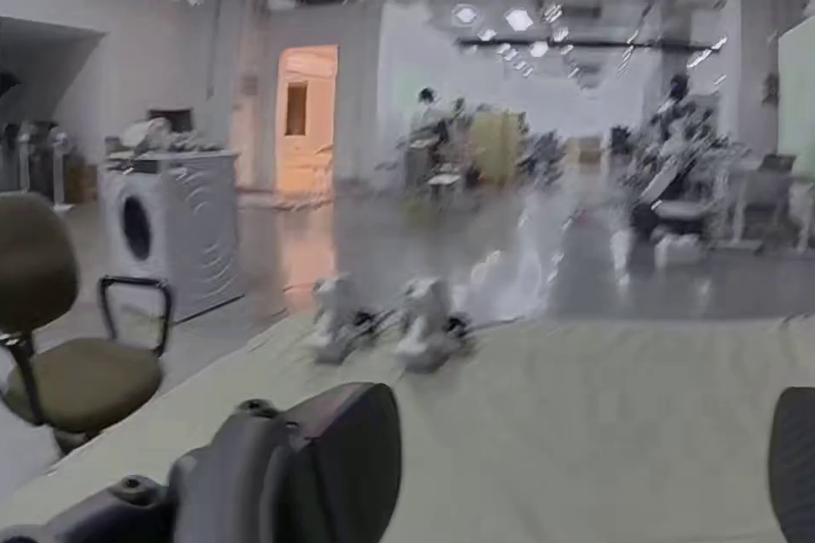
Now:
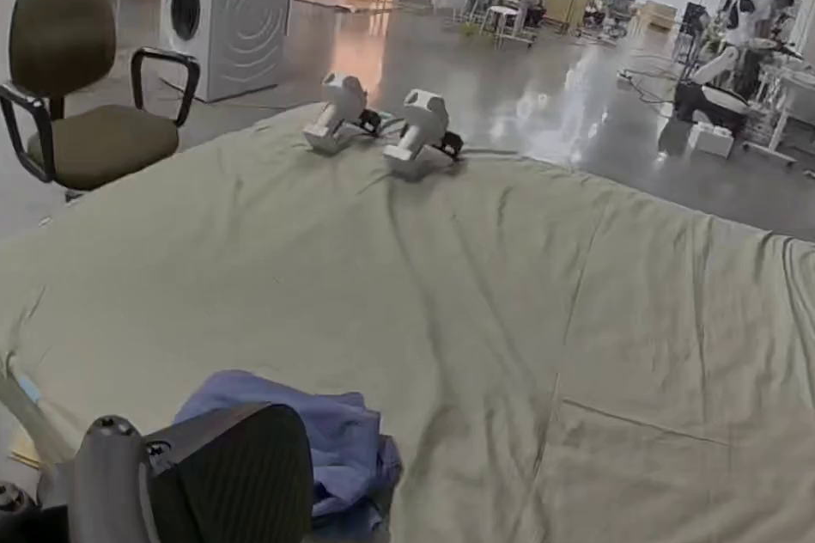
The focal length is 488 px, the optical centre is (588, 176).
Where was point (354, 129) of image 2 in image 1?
[353, 331]
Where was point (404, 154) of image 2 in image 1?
[417, 346]
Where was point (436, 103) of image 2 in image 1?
[435, 288]
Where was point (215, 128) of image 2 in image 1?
[201, 352]
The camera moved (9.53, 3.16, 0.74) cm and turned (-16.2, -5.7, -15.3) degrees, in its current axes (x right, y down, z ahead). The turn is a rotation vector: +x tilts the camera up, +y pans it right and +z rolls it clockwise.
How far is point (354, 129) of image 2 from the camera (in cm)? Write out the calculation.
Match in image 1: (353, 331)
Lens distortion: too large to triangulate
Depth ≈ 114.6 cm
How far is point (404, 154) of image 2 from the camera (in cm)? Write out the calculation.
Match in image 1: (417, 346)
Lens distortion: too large to triangulate
Depth ≈ 99.6 cm
